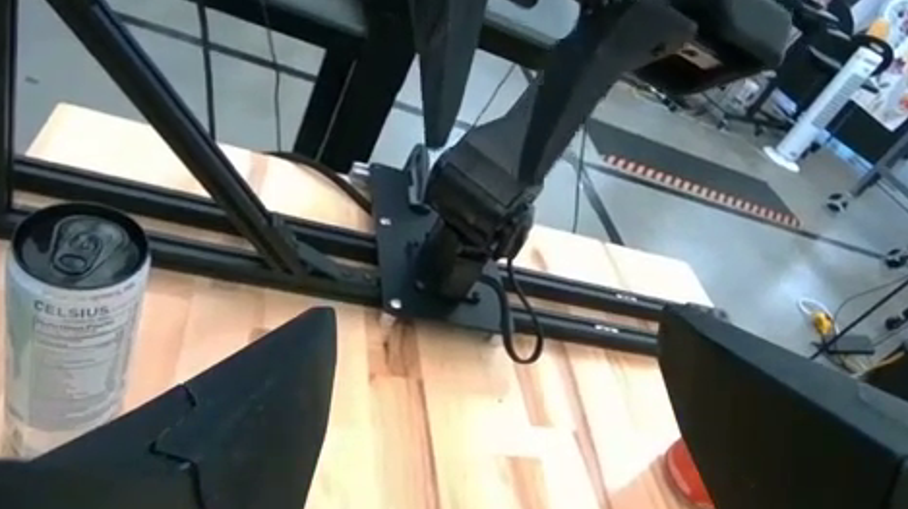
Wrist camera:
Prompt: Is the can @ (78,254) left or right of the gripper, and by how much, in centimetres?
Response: 17.3 centimetres to the left.

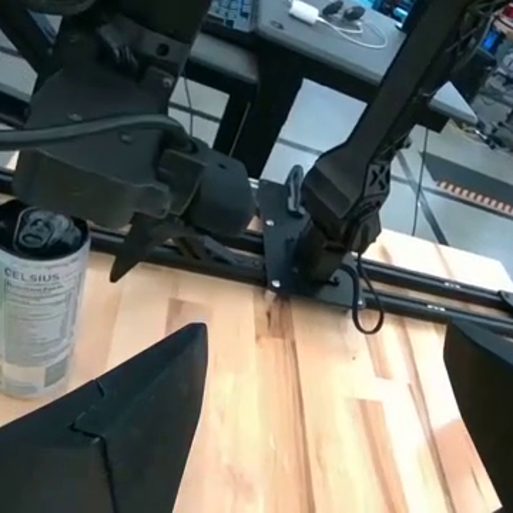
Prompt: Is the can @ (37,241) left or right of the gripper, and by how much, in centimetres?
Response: 15.7 centimetres to the left.

